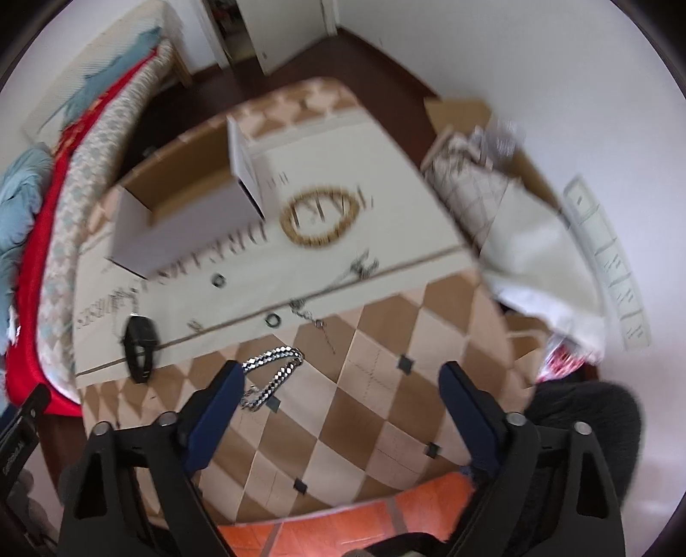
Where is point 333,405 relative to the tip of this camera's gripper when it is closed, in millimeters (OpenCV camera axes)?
(-8, 63, 85)

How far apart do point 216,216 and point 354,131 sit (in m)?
0.21

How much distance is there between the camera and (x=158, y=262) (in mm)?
260

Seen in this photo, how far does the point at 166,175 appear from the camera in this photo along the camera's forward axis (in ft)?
0.90

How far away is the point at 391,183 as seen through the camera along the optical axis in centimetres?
27.6

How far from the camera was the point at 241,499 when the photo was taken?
18.9 cm

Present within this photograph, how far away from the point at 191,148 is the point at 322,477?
0.39 metres

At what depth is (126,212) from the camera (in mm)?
250

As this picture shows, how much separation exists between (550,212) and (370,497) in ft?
2.37

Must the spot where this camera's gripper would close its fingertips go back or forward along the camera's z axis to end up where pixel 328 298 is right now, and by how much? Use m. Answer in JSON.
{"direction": "forward", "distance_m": 0.114}

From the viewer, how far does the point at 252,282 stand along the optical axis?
0.26 metres

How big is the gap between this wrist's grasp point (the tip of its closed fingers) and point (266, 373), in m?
0.13

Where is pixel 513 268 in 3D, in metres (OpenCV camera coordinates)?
(0.383, -0.052, 0.495)

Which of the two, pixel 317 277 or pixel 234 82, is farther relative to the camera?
pixel 234 82

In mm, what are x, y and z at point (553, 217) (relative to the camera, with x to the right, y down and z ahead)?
(542, -189, 492)

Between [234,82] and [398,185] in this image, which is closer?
[398,185]

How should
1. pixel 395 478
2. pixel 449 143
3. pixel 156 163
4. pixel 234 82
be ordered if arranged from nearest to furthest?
pixel 395 478
pixel 156 163
pixel 449 143
pixel 234 82

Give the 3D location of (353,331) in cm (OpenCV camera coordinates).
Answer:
(1.1, 3.6, 23.2)

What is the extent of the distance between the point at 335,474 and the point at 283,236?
239mm

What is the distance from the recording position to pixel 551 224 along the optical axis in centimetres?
48.3

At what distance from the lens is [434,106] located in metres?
0.59

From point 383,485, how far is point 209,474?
0.574 feet

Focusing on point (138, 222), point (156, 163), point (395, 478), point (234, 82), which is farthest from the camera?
point (234, 82)

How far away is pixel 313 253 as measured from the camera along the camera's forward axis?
10.16 inches

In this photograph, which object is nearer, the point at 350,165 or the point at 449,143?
the point at 350,165

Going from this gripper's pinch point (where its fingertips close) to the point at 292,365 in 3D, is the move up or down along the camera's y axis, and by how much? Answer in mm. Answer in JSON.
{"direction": "down", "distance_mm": 30}

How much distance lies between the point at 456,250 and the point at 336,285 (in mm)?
125
